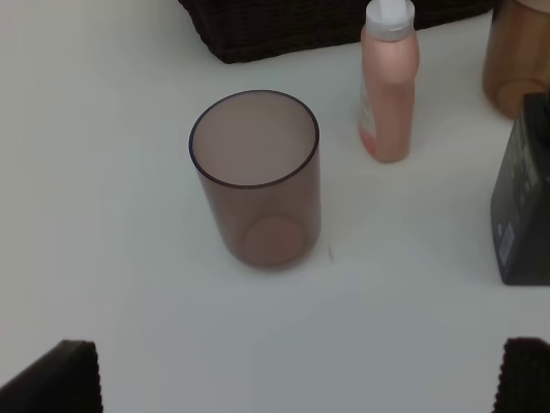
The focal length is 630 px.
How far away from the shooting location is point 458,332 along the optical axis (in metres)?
0.382

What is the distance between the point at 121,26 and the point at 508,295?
38.6cm

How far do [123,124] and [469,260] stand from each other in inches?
10.81

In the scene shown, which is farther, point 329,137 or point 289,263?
point 329,137

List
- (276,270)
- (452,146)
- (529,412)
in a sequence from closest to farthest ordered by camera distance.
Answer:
1. (529,412)
2. (276,270)
3. (452,146)

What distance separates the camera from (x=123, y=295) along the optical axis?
1.332 ft

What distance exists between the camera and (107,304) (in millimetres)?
403

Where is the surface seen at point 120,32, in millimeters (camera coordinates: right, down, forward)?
(-135, -151, 550)

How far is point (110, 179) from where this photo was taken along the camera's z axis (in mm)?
459

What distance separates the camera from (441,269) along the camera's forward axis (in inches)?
15.99

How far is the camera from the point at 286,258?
1.307 feet

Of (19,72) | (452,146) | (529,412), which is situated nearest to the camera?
(529,412)

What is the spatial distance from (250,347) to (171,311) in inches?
2.23

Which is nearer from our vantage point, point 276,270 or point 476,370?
point 476,370

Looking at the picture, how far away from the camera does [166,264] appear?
417 mm

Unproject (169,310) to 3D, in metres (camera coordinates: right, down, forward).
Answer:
(-0.067, 0.065, 0.398)

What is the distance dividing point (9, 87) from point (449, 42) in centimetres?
36.3

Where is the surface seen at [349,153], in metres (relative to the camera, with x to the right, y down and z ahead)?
(0.055, -0.039, 0.464)

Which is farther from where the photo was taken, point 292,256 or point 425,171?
point 425,171

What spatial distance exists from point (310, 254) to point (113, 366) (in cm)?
14.2

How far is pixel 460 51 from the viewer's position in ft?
1.698

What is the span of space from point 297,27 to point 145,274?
227 millimetres

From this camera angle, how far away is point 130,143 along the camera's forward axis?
1.568 feet
